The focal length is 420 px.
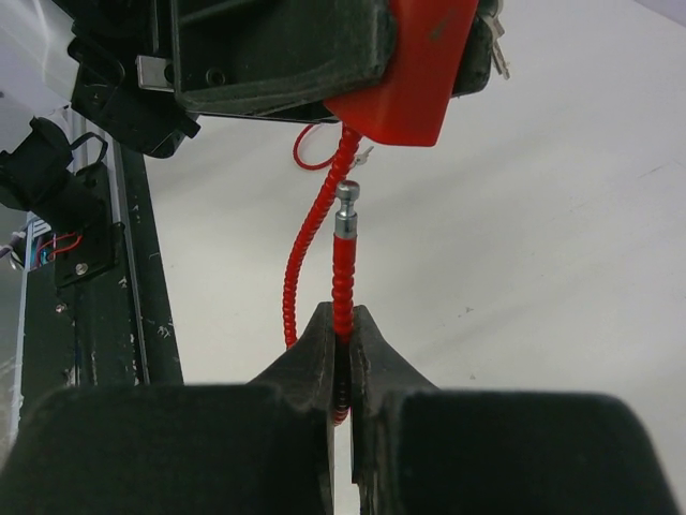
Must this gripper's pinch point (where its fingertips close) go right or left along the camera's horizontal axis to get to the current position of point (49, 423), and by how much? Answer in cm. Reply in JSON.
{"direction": "left", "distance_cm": 2.3}

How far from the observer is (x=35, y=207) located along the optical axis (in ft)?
1.521

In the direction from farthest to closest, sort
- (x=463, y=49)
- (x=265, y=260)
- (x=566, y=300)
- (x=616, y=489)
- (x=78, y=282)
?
(x=78, y=282) > (x=265, y=260) > (x=566, y=300) > (x=463, y=49) > (x=616, y=489)

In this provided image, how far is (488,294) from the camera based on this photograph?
38.1 cm

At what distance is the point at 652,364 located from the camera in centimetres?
32.4

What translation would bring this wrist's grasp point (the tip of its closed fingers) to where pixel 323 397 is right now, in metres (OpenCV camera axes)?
(-0.003, 0.004, -0.079)

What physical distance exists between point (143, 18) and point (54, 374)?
365 millimetres

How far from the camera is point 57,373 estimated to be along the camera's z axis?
16.42 inches

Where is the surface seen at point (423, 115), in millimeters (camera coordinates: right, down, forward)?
(16, -30, 85)

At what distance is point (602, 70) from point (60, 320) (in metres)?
0.695

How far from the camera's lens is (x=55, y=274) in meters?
0.486

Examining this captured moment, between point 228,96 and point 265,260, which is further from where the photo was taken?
point 265,260

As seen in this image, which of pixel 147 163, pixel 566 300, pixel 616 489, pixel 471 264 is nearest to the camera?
pixel 616 489

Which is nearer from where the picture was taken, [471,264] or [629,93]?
[471,264]

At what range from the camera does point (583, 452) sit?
31mm

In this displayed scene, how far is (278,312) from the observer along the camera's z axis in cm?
41.2

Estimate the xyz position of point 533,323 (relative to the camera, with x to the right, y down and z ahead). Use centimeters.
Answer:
(16.0, 5.2, 35.9)

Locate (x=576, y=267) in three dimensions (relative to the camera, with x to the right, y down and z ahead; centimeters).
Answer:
(20.8, 0.5, 37.8)

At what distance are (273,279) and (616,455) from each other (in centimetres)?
41.5

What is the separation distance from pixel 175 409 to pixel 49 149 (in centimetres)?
52.3

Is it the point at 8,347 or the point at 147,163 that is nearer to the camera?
the point at 8,347

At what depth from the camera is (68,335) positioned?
44.2 cm

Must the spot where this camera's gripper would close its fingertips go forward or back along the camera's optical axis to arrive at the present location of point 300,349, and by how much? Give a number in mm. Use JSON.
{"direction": "back", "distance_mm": 50}

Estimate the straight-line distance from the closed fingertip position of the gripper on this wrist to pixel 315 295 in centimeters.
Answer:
26.7

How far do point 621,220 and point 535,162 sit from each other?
10.5 cm

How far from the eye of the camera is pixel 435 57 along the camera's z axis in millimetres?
79

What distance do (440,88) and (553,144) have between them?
0.441m
